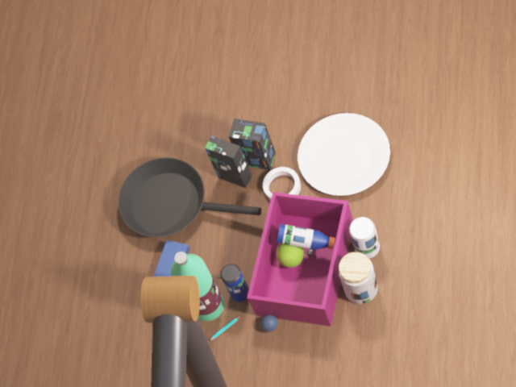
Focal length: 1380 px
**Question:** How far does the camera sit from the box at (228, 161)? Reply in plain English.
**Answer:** Somewhere near 3.62 metres.

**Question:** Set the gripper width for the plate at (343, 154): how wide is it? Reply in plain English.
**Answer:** It measures about 0.24 metres.

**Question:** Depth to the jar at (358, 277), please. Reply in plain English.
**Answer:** Its depth is about 3.40 metres.

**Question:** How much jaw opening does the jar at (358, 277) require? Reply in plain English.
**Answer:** 0.08 metres

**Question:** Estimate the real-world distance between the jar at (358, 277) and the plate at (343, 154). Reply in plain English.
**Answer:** That's roughly 0.45 metres.

